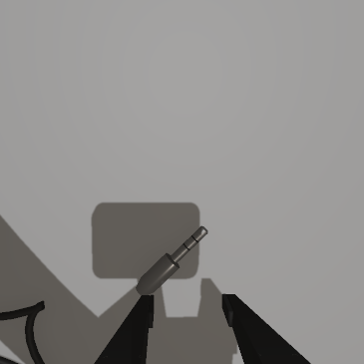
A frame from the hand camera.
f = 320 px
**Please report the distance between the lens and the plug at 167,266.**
201mm

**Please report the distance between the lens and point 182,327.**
219mm

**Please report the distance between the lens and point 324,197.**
216mm

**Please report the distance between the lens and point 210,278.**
217mm

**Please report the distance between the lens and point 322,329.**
224mm

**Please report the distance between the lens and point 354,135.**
213mm

